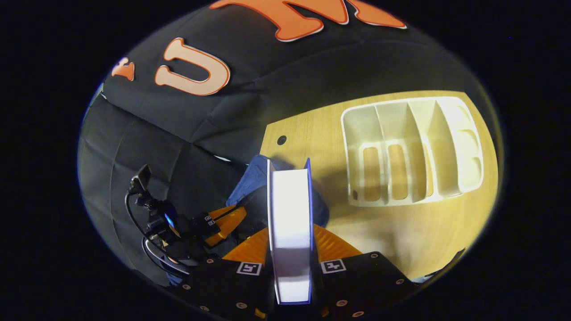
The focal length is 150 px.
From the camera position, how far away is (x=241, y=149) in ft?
2.888

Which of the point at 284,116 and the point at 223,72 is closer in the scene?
the point at 223,72

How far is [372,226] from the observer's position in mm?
316

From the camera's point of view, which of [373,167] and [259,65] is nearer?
[259,65]

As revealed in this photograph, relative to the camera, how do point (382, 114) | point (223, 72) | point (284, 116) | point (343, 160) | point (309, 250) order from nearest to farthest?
point (309, 250)
point (382, 114)
point (223, 72)
point (343, 160)
point (284, 116)

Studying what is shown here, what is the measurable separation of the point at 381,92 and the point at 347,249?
586mm

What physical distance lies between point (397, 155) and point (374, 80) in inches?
11.35

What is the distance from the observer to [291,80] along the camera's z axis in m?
0.381

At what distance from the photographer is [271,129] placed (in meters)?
0.751

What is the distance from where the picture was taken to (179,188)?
673 millimetres

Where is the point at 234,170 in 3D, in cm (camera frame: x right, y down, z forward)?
(-34.6, 4.4, 92.4)

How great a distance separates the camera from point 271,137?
72.1 cm

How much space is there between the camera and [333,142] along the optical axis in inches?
19.63

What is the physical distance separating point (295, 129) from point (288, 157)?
15.5cm

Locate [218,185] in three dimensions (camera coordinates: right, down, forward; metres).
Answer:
(-0.463, 0.167, 0.899)

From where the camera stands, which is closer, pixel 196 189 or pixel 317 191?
pixel 317 191

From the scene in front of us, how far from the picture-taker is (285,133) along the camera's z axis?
2.199 ft

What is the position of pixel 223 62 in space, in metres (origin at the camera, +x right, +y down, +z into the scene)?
(-0.176, -0.325, 0.273)

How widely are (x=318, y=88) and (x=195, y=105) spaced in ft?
1.660

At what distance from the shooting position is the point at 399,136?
325 mm

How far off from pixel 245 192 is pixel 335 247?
49.5cm

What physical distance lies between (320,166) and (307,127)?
224 millimetres

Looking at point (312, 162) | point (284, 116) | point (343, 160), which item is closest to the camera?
point (343, 160)
